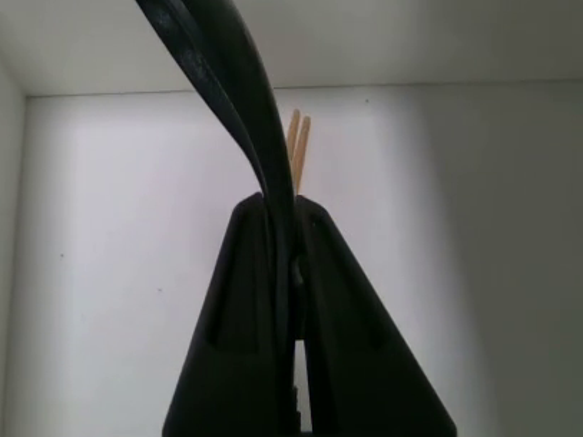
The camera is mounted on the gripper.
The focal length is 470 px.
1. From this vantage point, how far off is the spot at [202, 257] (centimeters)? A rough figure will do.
26 centimeters
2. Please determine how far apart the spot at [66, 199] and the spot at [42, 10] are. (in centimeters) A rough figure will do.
10 centimeters
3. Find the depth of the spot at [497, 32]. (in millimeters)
274 millimeters
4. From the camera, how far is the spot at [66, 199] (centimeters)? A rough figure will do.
27 centimeters
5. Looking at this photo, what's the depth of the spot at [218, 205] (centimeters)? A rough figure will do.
27 centimeters
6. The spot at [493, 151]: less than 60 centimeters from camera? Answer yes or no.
yes
